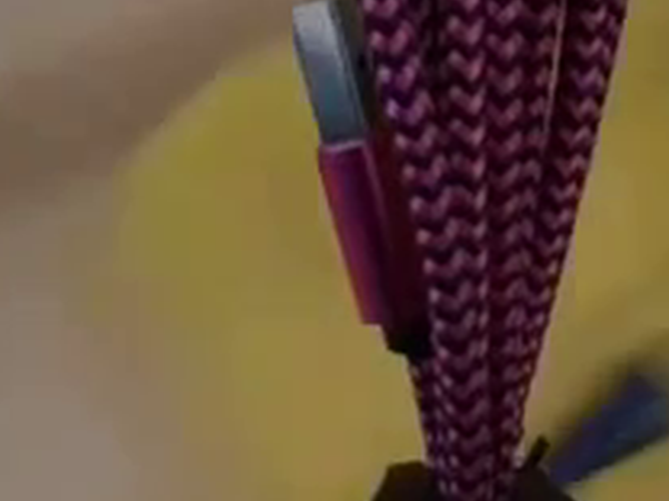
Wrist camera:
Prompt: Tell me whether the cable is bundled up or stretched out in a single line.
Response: Bundled up

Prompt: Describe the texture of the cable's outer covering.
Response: It has a braided, woven texture with a zigzag pattern.

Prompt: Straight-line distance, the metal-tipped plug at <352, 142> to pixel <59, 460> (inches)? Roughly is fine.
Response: ~7 inches

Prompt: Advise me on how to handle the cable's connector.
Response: Hold it by its coloured casing rather than pulling on the cord, and avoid bending the metal tip.

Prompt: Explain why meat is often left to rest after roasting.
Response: Resting lets the juices settle back through the meat, so less is lost when it is carved.

